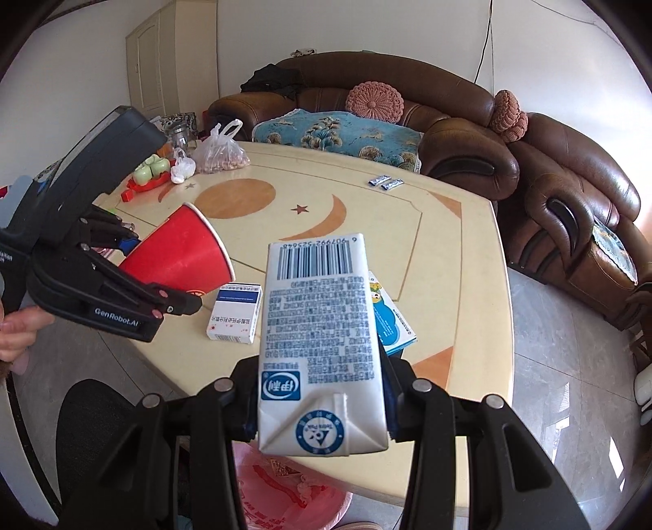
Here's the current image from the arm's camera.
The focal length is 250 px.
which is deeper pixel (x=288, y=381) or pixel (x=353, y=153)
pixel (x=353, y=153)

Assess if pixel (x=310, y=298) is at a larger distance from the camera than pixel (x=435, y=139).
no

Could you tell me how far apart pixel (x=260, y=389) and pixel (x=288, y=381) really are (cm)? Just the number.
1.0

